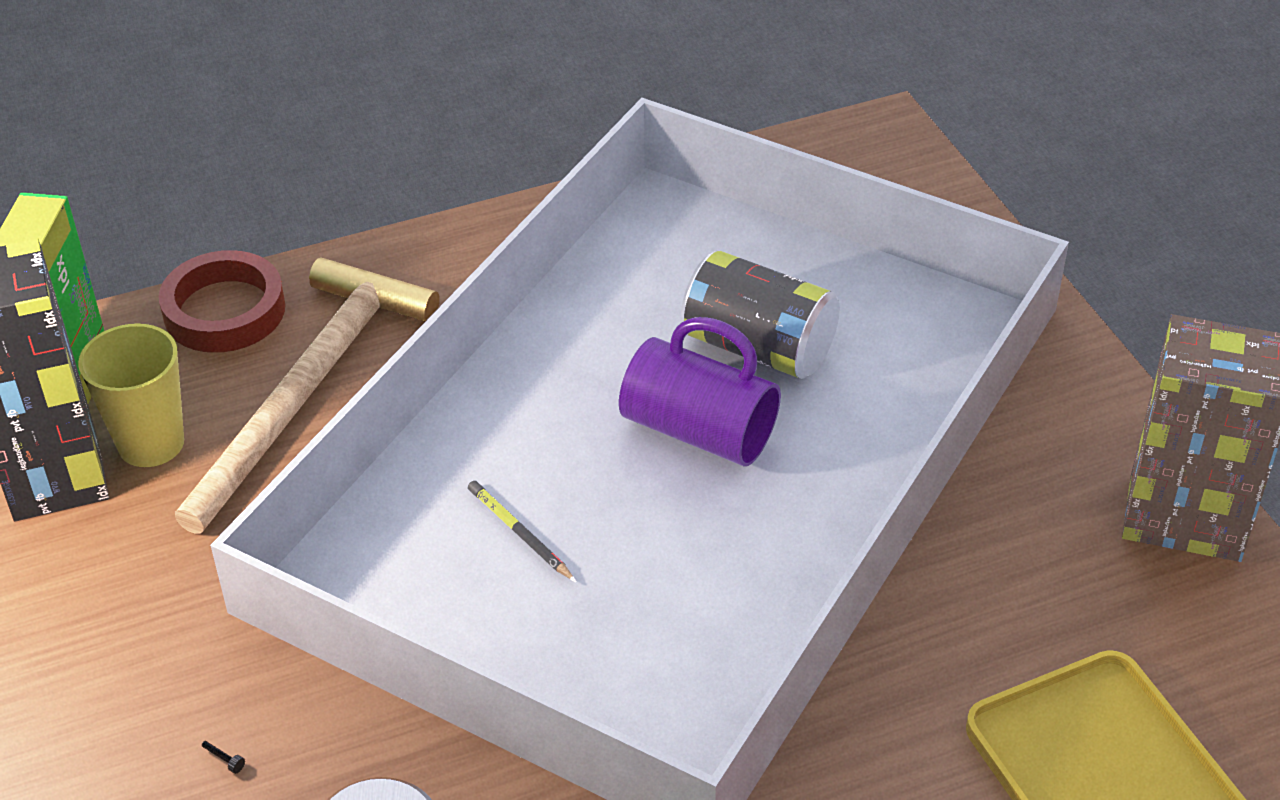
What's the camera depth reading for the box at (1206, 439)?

4.5 feet

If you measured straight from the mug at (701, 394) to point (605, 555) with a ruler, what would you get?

0.5 feet

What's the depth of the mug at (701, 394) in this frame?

4.8 feet

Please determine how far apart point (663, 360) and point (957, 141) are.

4.8 feet

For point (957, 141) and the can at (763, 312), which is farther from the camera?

point (957, 141)

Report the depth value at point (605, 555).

4.7 feet

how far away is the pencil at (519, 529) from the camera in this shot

4.7 feet

